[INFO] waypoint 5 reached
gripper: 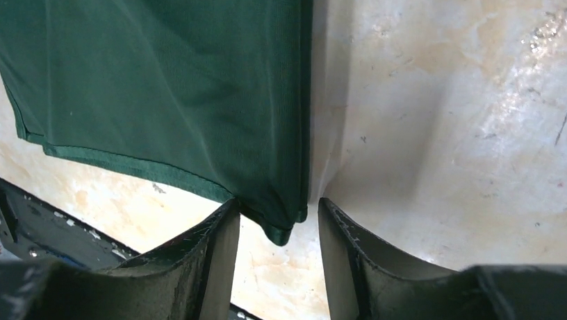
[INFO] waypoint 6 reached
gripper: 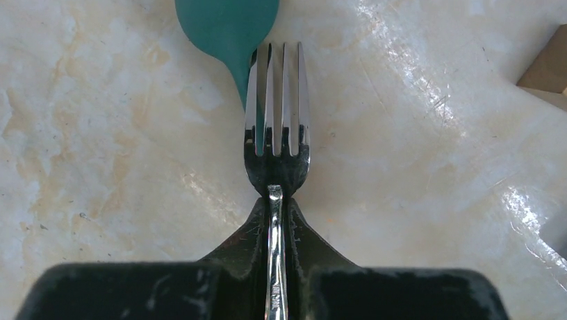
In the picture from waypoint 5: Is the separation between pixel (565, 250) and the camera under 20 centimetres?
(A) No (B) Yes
B
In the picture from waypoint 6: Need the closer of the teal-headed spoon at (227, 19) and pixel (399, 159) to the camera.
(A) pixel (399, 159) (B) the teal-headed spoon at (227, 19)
B
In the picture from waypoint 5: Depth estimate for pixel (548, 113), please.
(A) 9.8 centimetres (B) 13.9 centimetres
A
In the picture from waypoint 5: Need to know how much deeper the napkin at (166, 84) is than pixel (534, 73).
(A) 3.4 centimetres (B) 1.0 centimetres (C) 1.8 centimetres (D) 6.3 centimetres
D
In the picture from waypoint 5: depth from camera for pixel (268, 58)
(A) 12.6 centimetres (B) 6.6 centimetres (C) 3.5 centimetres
A
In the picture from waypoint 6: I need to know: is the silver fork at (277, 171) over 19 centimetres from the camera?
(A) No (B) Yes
A
